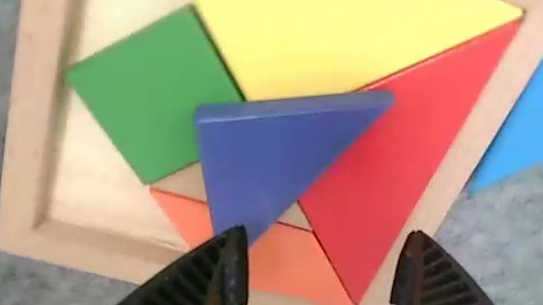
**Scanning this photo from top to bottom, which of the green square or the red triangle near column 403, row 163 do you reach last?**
the red triangle

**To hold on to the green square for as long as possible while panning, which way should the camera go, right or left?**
left

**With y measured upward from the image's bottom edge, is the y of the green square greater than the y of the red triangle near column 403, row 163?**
yes

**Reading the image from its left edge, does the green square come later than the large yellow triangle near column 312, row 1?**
no

